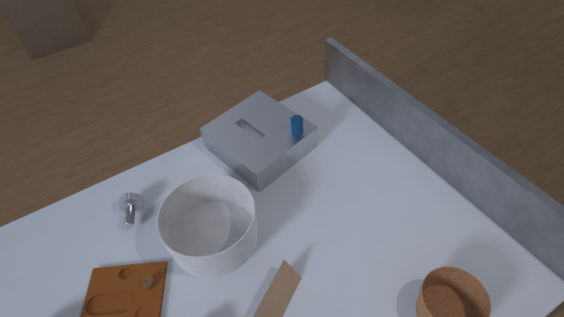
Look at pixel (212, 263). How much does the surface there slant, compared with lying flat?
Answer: 88°.
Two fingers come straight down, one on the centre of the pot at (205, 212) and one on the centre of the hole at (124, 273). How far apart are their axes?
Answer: 0.18 m.
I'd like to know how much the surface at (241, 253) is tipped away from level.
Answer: 87°.
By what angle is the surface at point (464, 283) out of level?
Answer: 86°.
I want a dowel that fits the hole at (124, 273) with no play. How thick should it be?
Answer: 0.02 m.
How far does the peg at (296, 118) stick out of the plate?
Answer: 0.04 m.
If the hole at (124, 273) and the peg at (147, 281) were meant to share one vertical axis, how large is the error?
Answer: 0.06 m.
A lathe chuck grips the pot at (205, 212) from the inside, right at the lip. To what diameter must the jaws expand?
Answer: 0.18 m.
